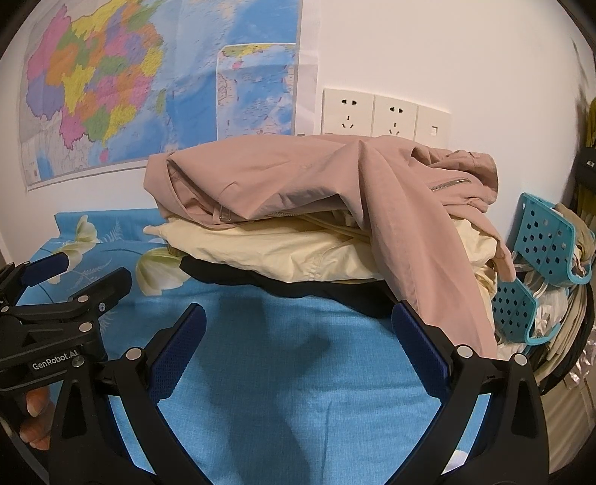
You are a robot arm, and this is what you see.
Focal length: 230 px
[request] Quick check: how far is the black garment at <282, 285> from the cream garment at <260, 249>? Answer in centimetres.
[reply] 6.0 centimetres
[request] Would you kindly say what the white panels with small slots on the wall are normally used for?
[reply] They are normally used for plugging in electrical devices to get power.
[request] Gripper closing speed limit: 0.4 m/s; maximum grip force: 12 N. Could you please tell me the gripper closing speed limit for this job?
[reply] The gripper closing speed limit is 0.4 m/s.
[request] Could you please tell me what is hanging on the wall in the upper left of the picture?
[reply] It is a colourful map.
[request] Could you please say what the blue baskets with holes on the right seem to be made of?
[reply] They seem to be made of plastic.
